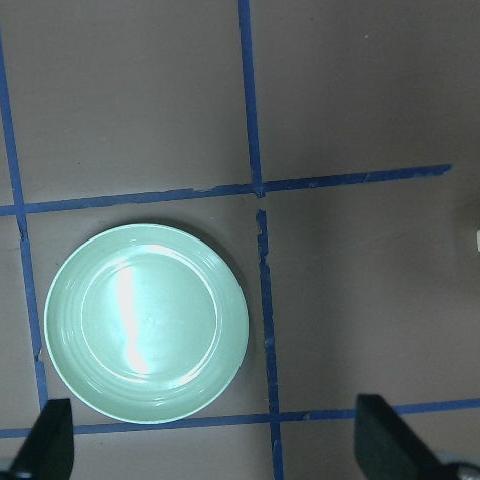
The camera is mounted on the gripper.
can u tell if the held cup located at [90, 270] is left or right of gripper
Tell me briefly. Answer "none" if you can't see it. none
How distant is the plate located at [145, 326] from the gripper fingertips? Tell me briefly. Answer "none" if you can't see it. That's about 32.7 centimetres.
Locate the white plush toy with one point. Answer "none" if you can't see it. none
